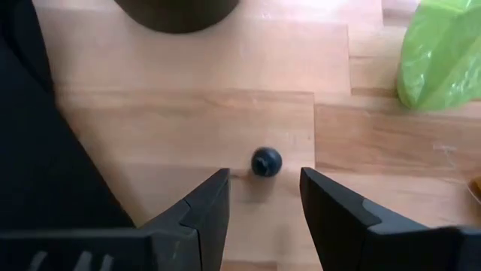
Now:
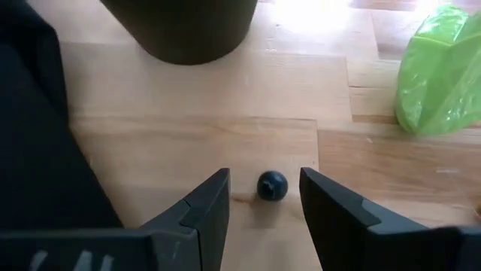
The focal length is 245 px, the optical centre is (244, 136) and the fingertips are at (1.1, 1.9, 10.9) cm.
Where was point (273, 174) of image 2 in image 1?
[267, 151]
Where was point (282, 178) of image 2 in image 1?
[277, 154]
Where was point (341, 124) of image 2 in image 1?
[339, 98]
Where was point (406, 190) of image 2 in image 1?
[401, 165]
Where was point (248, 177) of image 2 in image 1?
[242, 153]
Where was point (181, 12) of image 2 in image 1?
out of view
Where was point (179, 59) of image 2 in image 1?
[169, 27]
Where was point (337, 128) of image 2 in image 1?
[335, 102]
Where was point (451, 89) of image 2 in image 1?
[457, 61]
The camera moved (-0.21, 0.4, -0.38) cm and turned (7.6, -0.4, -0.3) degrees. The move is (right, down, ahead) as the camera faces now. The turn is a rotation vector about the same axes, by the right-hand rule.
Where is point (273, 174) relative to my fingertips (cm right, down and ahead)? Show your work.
Match in image 1: (267, 151)
Lens distortion: small
Without the rotation = (267, 151) rotated by (-7.6, 0.4, 0.3) degrees = (269, 184)
Shift in y = 184 − 174 = 10 px
Pixels from centre = 184 − 136 = 48 px
Depth = (focal length × move down − pixels from centre × move ahead) / shift = (245 × 0.4 − 48 × (-0.38)) / 10 = (98 − (-18.24)) / 10 = 116.24 / 10 = 11.6 cm
Right of the camera = (x − centre x) × depth / focal length = (273 − 244) × 11.6 / 245 = 1.4 cm
Down from the camera = (y − centre y) × depth / focal length = (174 − 136) × 11.6 / 245 = 1.8 cm
From the fingertips = (right, down, depth) − fingertips = (1.4, 1.8, 11.6) − (1.1, 1.9, 10.9) = (0.3, -0.1, 0.7) cm
Would closing now pinch that exact spot? maybe
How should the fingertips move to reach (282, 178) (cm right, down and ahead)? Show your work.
Match in image 1: (277, 154)
Lens distortion: small
Without the rotation = (277, 154) rotated by (-7.6, 0.4, 0.3) degrees = (279, 187)
Shift in y = 187 − 178 = 9 px, too small to triangulate
Estimated depth ≈ 12.1 cm
Right of the camera = (x − centre x) × depth / focal length = (282 − 244) × 12.1 / 245 = 1.9 cm
Down from the camera = (y − centre y) × depth / focal length = (178 − 136) × 12.1 / 245 = 2.1 cm
From the fingertips = (right, down, depth) − fingertips = (1.9, 2.1, 12.1) − (1.1, 1.9, 10.9) = (0.8, 0.2, 1.2) cm
Would closing now pinch that exact spot? maybe
